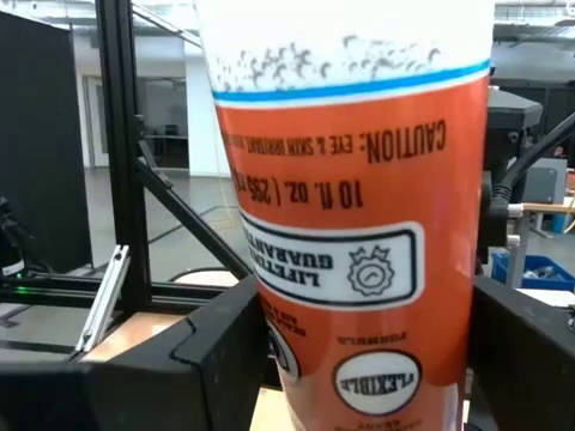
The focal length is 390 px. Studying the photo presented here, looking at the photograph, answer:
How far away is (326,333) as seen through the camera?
7.4cm

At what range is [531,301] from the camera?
7.6 cm

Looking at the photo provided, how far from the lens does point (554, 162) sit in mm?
1871

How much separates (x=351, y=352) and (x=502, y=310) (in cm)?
3.3

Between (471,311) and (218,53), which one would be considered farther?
(471,311)

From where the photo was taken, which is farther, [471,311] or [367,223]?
[471,311]

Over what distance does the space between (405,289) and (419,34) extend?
0.137ft

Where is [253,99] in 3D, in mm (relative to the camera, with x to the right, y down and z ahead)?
(-5, -18, 62)

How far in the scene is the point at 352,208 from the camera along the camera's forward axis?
6.2 cm

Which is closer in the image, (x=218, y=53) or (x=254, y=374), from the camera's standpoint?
(x=218, y=53)

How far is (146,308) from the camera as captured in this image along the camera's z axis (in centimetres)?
62.6

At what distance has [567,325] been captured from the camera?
0.07 m

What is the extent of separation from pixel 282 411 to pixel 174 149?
4.42 meters

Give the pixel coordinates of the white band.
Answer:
[349,49]

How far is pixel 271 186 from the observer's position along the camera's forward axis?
67 mm

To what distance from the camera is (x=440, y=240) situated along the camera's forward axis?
6.6 centimetres

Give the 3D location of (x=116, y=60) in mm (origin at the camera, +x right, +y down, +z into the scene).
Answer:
(-226, -207, 540)
